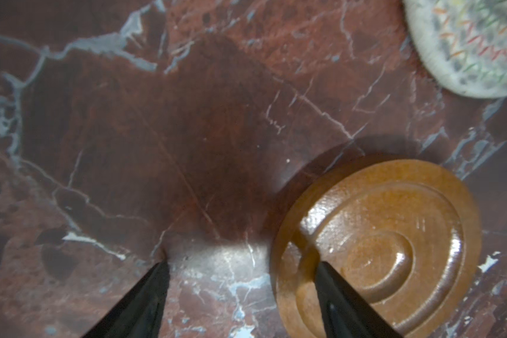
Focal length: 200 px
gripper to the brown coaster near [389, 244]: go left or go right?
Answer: Right
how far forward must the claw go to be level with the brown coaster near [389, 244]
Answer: 0.4 inches
